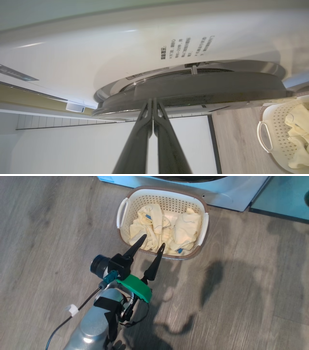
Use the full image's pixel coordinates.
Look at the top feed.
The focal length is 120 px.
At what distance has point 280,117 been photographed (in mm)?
396

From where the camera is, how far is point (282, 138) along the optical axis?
1.303 feet

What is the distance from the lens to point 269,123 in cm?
40.9
